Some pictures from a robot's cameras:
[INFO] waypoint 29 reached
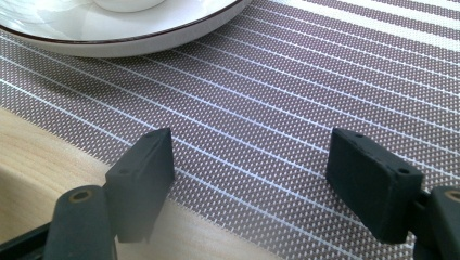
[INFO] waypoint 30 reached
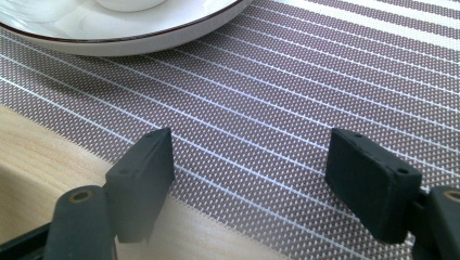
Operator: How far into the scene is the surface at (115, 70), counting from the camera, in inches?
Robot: 5.5 inches
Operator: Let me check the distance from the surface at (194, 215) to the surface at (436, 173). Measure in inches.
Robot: 4.3 inches
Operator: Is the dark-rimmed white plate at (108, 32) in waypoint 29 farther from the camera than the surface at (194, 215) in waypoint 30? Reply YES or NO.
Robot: YES
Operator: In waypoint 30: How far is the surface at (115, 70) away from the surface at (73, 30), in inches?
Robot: 1.5 inches
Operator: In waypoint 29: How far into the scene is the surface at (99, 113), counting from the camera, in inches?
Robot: 4.9 inches
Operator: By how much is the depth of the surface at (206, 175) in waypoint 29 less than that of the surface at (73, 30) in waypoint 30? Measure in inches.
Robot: 1.5 inches
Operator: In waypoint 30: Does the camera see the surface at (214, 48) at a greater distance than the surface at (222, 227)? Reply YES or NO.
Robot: YES
